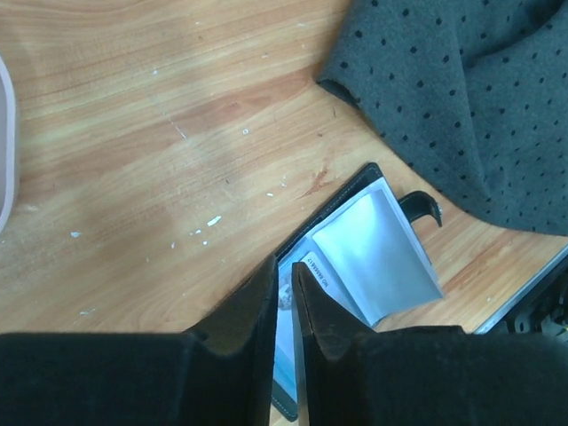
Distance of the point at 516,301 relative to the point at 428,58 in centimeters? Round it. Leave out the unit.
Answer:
29
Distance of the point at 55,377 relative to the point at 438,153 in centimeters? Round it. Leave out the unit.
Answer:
29
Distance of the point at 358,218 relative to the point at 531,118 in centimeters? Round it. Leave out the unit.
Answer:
18
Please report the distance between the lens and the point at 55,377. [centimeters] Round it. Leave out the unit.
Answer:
3
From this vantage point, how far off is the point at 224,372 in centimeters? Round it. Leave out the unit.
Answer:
5
